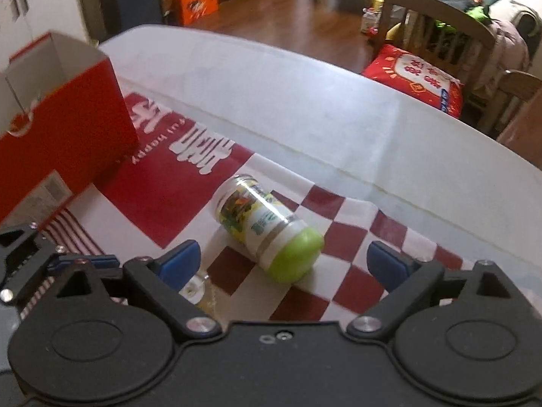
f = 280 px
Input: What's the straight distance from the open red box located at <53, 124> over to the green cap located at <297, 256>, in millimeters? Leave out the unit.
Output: 230
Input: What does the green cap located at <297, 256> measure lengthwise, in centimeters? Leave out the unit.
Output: 4.4
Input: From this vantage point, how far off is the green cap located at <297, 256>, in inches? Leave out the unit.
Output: 6.9
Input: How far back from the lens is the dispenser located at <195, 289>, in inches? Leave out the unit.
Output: 7.2
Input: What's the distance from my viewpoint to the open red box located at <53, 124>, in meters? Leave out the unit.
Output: 0.180
